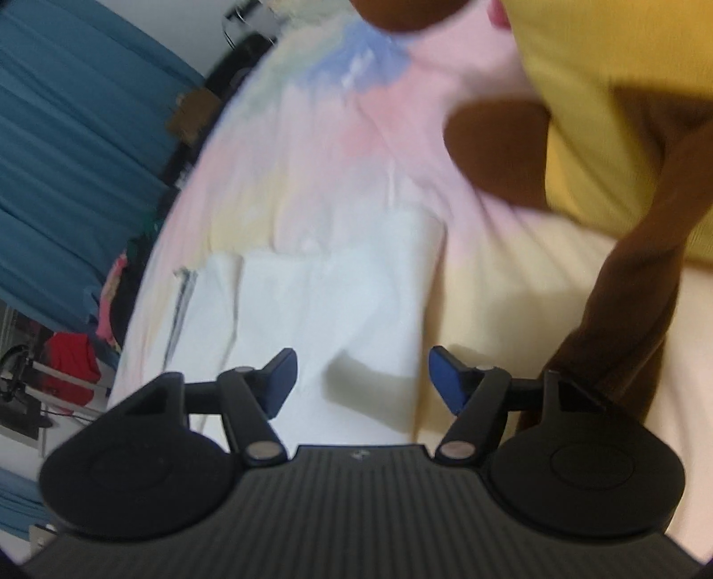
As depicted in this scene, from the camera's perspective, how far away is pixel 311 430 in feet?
0.722

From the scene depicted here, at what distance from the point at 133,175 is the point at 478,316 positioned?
1951 millimetres

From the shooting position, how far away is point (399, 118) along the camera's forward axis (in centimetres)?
29.1

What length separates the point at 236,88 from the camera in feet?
3.453

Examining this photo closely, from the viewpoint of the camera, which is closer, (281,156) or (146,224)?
(281,156)

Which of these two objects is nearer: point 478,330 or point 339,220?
point 478,330

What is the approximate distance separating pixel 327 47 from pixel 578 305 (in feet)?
1.902

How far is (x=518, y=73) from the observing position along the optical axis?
21.3cm

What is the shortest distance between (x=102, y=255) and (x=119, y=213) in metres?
0.248

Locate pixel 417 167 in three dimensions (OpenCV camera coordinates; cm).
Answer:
(4.5, -9.2, 25.5)

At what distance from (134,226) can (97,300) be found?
0.467 meters

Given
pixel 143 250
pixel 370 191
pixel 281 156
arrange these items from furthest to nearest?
pixel 143 250, pixel 281 156, pixel 370 191

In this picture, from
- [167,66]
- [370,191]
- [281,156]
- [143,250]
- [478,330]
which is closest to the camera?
[478,330]

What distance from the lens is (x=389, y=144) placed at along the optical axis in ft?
0.944

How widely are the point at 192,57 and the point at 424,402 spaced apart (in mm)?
2219

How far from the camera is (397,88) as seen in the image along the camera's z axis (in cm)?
30.8

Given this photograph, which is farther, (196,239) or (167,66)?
(167,66)

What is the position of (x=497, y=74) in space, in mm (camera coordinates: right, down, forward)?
(117, -179, 227)

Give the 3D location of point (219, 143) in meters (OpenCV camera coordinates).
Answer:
(-0.306, -0.298, 0.620)

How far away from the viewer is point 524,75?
0.208m

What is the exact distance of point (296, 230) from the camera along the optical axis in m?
0.329

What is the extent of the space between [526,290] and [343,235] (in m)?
0.163

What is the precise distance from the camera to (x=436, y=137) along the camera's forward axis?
9.86 inches
